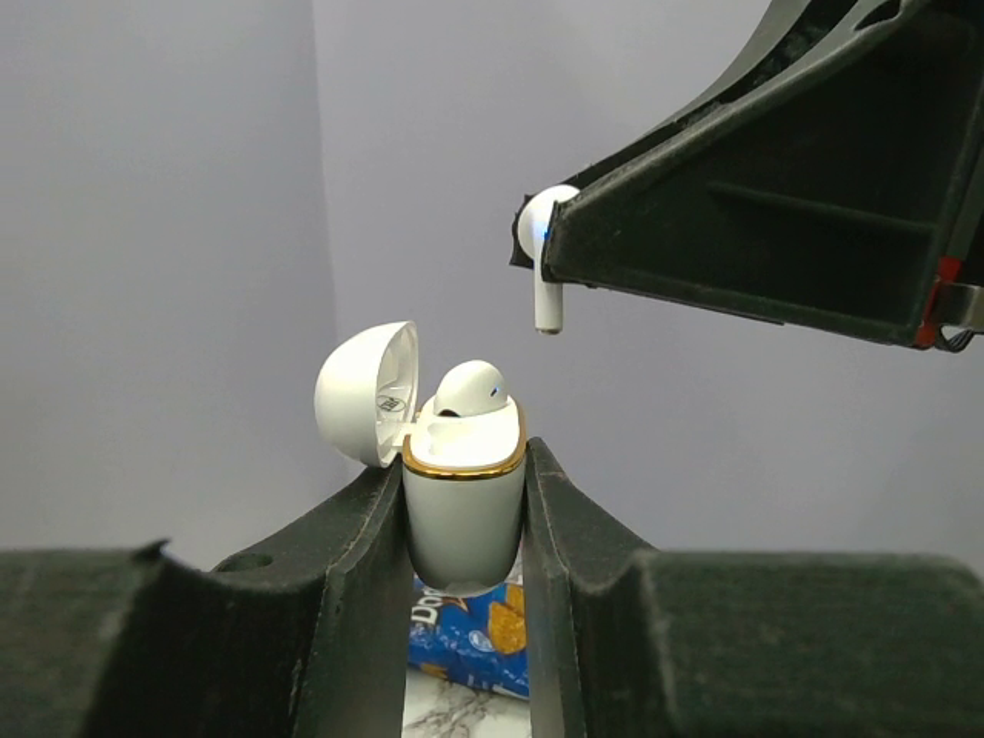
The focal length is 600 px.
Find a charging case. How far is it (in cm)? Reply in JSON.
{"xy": [463, 462], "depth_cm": 10.7}
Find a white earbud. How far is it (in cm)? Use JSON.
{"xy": [472, 388], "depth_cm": 13.0}
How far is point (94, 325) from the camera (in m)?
0.60
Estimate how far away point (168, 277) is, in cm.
66.0
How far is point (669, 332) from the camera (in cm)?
69.5
